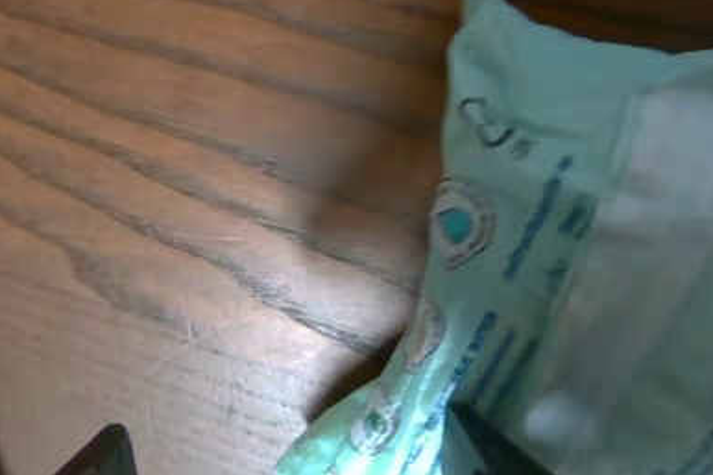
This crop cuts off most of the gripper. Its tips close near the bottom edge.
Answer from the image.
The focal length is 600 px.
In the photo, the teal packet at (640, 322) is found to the right of the gripper.
